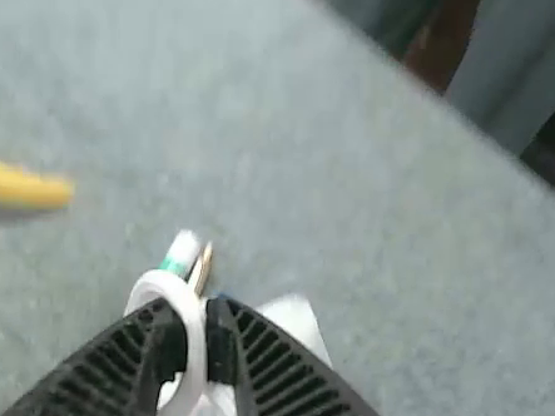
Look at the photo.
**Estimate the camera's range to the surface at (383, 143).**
21.8 inches

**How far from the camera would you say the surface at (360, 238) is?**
19.1 inches

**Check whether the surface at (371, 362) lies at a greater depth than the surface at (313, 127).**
Nope

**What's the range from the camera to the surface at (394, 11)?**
36.1 inches

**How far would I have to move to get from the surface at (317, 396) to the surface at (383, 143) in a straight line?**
18.6 inches

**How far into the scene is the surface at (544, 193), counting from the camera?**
22.0 inches

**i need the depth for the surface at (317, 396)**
3.9 inches

